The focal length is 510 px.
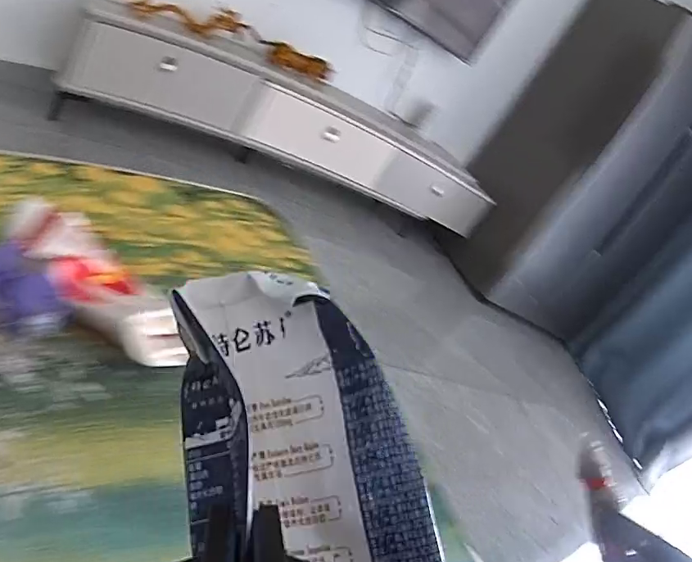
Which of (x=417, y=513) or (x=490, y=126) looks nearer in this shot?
(x=417, y=513)

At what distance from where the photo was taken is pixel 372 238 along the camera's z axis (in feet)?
6.675

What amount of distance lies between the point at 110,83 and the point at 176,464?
1.541m

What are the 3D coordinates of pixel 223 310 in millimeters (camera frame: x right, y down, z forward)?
(-36, 9, 145)

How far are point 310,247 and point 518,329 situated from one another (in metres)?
1.224

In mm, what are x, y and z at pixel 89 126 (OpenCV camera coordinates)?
(-819, -560, 1487)

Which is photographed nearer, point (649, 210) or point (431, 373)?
point (431, 373)

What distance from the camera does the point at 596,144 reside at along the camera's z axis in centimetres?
190.2

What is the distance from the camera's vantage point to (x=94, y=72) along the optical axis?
136.2 centimetres

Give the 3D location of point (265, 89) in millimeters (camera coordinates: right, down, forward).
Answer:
(-244, -665, 1631)

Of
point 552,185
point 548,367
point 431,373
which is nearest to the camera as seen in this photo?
point 431,373

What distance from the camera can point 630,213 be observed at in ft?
6.927

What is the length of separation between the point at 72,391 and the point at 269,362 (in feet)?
0.481

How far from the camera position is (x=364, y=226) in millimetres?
2096

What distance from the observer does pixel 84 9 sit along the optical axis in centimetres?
125.3

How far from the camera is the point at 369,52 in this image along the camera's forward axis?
195.6 centimetres

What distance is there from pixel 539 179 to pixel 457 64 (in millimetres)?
616

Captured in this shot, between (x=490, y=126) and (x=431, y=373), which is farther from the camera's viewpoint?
(x=490, y=126)

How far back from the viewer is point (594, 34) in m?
1.977

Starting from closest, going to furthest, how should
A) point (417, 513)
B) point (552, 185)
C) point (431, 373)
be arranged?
point (417, 513), point (431, 373), point (552, 185)

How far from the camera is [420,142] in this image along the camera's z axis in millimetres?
2091

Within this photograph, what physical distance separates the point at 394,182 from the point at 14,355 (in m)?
1.931

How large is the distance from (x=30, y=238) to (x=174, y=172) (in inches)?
54.07
